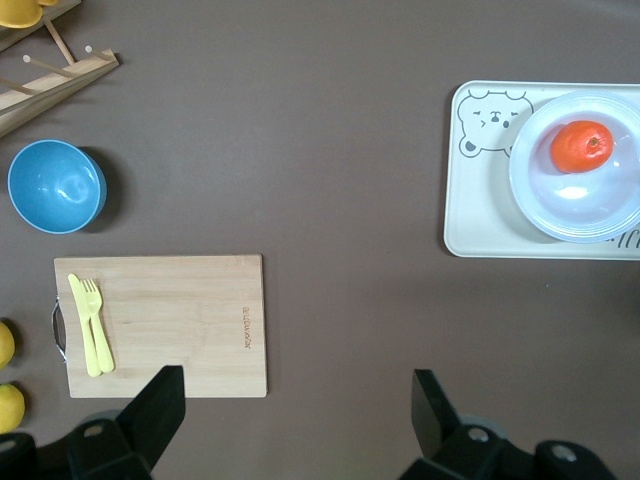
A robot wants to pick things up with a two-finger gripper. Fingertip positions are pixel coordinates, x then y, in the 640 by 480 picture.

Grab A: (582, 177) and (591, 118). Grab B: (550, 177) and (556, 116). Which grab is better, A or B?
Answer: A

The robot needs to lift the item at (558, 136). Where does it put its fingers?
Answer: [[575, 116], [580, 178]]

